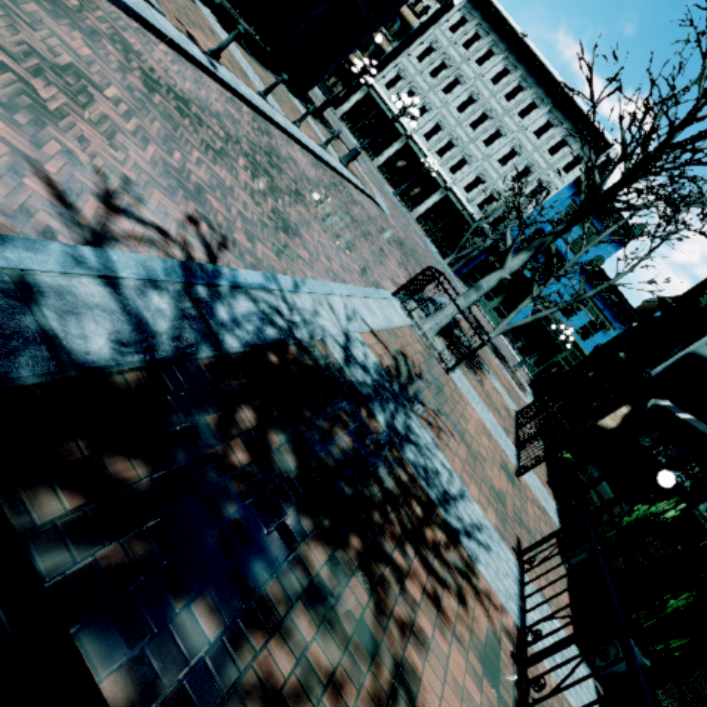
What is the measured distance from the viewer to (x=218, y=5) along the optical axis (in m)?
14.1

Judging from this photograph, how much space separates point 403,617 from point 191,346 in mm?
2419

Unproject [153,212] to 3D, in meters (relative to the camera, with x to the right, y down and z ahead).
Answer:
(-1.77, -1.28, 4.35)

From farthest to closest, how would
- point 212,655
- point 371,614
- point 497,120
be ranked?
point 497,120 > point 371,614 > point 212,655

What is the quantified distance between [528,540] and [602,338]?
89.7ft

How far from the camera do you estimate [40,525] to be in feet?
6.60

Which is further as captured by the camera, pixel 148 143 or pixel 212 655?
pixel 148 143

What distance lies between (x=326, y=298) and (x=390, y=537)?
330 centimetres

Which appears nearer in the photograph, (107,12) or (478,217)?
(107,12)

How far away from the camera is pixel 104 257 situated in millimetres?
3173

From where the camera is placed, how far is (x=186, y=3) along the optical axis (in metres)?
11.4

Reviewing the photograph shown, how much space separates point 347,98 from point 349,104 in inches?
130

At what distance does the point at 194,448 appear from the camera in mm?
2870

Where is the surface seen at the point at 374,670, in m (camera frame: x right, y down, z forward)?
(0.14, 1.85, 2.97)

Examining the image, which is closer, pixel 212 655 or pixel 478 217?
pixel 212 655

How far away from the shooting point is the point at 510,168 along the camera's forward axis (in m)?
31.4

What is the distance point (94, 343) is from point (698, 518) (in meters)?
9.67

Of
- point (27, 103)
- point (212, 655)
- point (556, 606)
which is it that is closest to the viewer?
point (212, 655)

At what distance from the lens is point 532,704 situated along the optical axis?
156 inches

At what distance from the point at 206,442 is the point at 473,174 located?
33.8 m

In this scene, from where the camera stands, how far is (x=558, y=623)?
601cm

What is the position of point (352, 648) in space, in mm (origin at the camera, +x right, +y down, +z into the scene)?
(11, 1699, 2938)

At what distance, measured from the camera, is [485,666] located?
159 inches
